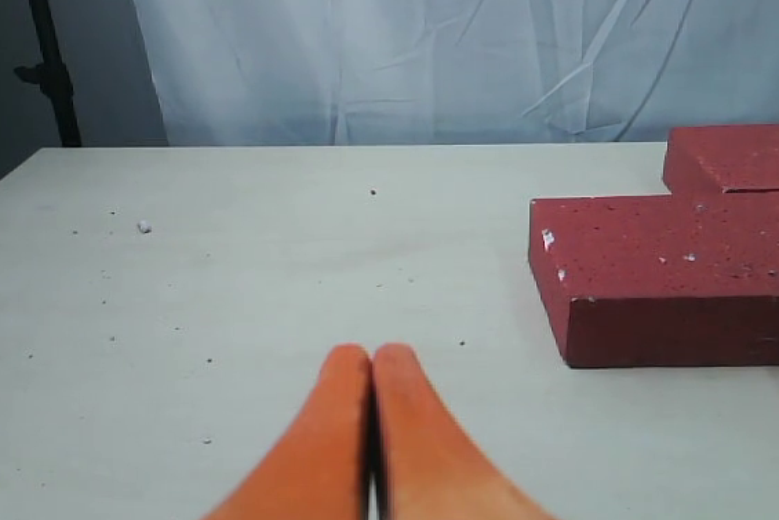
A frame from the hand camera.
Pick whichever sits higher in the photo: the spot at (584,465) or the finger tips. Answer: In the photo, the finger tips appear higher than the spot at (584,465).
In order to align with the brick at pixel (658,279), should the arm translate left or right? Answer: The brick at pixel (658,279)? right.
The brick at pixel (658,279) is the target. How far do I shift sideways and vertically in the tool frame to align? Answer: It's 16.4 cm to the right and 9.5 cm down.
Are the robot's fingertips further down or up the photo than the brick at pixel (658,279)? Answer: The robot's fingertips are further down in the photo.
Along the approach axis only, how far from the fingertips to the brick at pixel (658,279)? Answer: About 24.7 cm, forward only.
